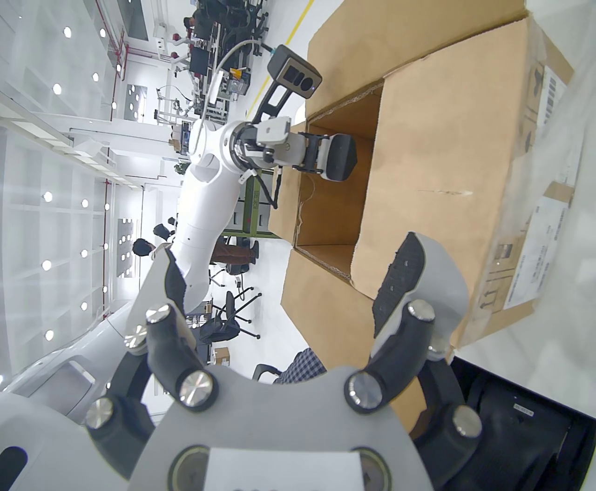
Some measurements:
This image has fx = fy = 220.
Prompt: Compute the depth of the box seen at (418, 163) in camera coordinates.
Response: ~0.185 m

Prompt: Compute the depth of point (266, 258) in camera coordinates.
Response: ~2.968 m

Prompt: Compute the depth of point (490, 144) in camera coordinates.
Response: ~0.133 m

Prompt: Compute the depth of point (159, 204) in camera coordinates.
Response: ~5.958 m

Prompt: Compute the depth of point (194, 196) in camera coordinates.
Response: ~0.372 m

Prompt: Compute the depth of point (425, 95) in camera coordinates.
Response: ~0.176 m

